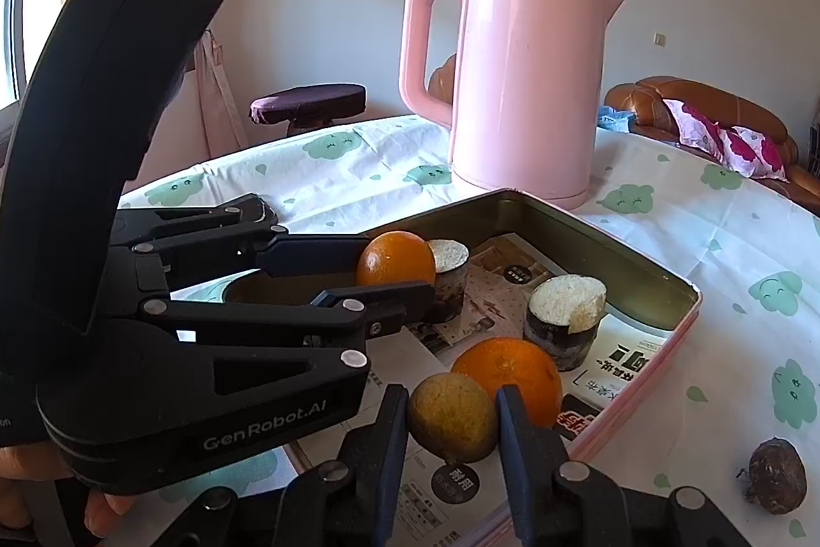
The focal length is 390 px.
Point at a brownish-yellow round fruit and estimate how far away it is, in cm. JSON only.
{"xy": [452, 415], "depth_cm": 10.6}
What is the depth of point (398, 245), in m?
0.167
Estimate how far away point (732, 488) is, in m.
0.131
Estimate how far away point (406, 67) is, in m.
0.321
